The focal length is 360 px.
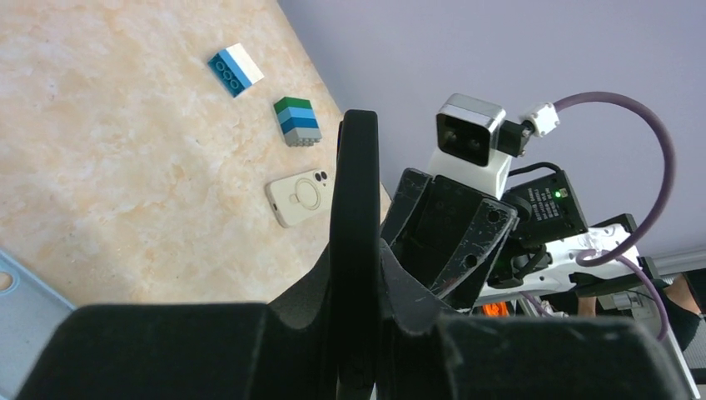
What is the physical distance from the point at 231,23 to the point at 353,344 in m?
0.669

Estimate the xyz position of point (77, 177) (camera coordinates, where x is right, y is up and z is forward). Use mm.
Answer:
(-288, 22, 363)

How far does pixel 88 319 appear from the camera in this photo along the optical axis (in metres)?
0.033

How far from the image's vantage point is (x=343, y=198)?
0.099 meters

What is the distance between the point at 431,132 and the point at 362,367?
75.2 cm

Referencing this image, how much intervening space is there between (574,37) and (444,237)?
575 millimetres

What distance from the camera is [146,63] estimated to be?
46.5 centimetres

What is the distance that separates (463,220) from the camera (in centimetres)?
25.4

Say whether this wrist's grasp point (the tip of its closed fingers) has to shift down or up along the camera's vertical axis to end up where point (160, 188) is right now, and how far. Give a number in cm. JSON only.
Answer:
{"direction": "up", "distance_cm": 3.3}

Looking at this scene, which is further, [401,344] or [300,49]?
[300,49]

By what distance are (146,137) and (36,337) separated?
23.4cm

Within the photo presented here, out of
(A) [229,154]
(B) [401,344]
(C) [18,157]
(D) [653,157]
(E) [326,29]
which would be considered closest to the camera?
(B) [401,344]

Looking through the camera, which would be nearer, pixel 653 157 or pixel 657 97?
pixel 657 97

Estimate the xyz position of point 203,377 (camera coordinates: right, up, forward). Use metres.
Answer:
(-0.013, -0.015, 0.030)

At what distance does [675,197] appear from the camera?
669 millimetres

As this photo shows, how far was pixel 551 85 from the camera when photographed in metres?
0.668

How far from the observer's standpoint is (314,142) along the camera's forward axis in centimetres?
65.9

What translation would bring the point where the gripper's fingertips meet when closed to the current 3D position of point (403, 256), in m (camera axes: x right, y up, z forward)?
(0.033, -0.022, 0.115)

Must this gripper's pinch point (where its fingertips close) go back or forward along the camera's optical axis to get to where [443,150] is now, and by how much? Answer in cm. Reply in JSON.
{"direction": "forward", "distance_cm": 11.5}

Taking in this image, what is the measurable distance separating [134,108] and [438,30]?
557 mm

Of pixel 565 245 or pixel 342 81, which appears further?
pixel 342 81

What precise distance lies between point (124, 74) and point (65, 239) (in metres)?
0.216

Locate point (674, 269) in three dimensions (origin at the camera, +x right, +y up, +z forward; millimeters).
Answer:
(639, -141, 719)

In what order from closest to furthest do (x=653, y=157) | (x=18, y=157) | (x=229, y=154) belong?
(x=18, y=157)
(x=229, y=154)
(x=653, y=157)

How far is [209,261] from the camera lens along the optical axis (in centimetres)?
44.6

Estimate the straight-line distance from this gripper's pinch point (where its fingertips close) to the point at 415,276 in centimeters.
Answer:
12.4

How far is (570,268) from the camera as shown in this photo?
1.387 feet
